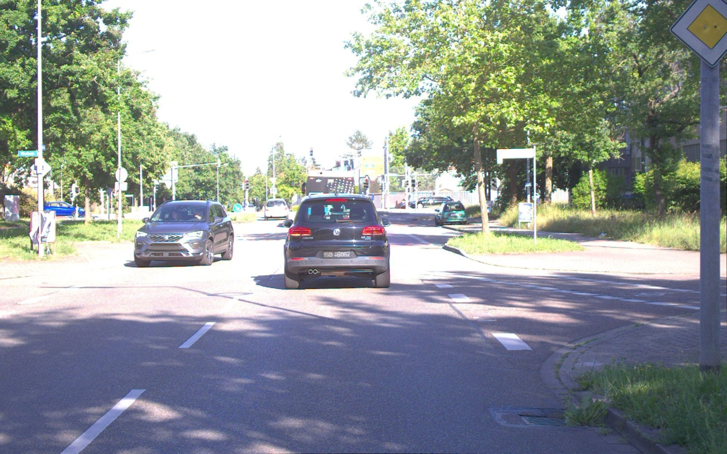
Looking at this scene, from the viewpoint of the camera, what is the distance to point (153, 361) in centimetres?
1259

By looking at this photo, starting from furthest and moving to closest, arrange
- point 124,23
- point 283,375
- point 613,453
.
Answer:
point 124,23
point 283,375
point 613,453

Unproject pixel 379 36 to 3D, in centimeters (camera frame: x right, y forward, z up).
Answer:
(58, 4055, 579)

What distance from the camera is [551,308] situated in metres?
18.4

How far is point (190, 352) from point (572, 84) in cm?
2949

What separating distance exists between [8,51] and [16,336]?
951 inches

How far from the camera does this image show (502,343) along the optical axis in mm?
14212

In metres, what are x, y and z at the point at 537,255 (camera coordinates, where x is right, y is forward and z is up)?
(4.74, 34.77, -0.89)

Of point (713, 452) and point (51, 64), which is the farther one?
point (51, 64)

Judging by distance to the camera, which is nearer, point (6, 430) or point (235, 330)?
point (6, 430)

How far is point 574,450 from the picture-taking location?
27.0 feet

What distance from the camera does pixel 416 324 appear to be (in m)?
16.4

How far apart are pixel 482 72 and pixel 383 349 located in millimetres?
28199

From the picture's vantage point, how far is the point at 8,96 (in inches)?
1724

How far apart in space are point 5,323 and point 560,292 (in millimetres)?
8922

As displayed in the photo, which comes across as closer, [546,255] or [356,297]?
[356,297]

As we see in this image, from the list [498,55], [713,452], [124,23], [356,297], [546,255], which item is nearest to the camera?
[713,452]

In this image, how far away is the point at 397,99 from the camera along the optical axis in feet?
141

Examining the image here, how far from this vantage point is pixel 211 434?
28.4ft

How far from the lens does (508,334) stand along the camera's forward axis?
15.1m

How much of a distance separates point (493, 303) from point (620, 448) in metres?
10.8

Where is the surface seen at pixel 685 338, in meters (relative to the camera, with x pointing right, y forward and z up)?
(3.62, 14.49, -1.29)

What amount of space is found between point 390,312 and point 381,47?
2386 cm
